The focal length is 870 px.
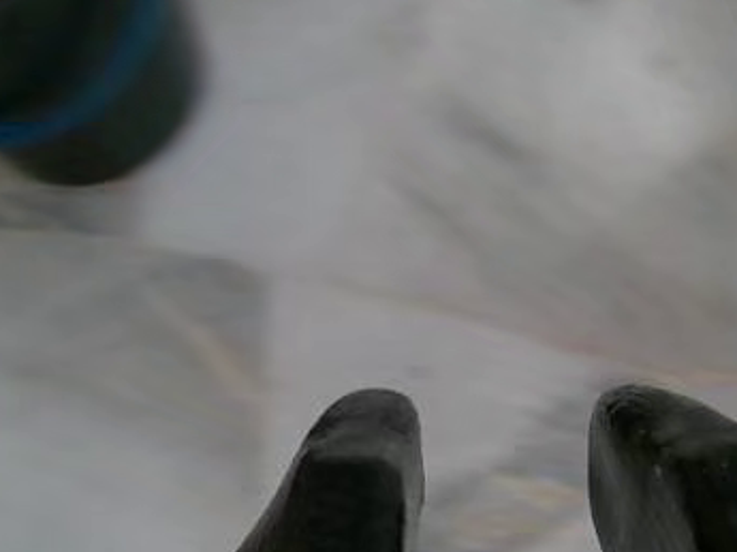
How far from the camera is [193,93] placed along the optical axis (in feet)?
2.746

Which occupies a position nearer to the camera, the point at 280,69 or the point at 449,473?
the point at 449,473

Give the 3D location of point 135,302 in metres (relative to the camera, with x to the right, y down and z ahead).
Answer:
(-0.215, 0.025, 0.802)

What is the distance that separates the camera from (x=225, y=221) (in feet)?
2.670

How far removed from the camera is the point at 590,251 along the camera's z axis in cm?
77.4

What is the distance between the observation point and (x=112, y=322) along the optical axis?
31.52 inches

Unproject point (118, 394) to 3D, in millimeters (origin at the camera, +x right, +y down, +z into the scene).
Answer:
(-225, 106, 775)

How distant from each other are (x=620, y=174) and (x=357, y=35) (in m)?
0.280

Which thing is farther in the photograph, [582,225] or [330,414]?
[582,225]

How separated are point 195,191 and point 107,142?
9.6 cm

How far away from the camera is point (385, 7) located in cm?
85.8

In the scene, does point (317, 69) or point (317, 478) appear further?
point (317, 69)

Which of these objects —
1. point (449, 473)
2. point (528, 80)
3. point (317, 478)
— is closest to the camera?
point (317, 478)

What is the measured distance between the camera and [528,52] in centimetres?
83.5

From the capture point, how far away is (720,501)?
6.6 centimetres

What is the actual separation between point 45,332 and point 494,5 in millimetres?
521

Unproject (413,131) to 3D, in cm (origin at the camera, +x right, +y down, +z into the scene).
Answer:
(4.0, -13.2, 81.8)

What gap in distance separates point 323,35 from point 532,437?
43.0 cm

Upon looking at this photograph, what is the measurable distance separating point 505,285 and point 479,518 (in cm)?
20.3

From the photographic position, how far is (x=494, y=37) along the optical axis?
84.1 cm

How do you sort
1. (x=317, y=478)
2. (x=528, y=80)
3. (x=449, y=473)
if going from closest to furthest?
(x=317, y=478), (x=449, y=473), (x=528, y=80)

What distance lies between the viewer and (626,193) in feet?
2.604

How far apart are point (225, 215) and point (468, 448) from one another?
0.312m
